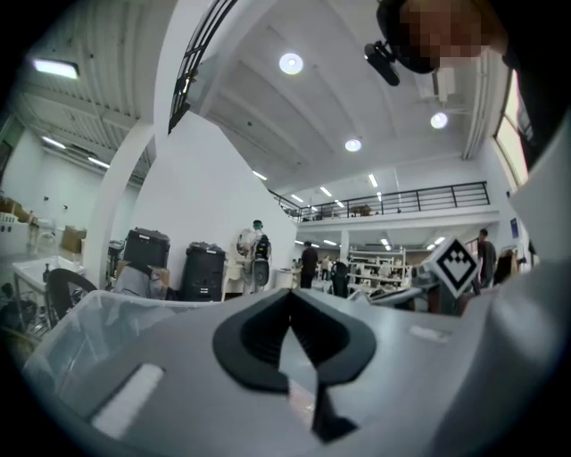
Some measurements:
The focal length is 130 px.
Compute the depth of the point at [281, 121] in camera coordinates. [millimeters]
It's 4755 millimeters away.
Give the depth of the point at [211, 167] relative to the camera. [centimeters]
Roughly 245.0 centimeters from the viewpoint.
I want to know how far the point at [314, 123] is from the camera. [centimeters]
Its depth is about 465.3 centimeters.
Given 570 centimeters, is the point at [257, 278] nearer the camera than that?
yes
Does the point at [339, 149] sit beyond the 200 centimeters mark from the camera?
yes
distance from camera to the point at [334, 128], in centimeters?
Approximately 467.3 centimeters.
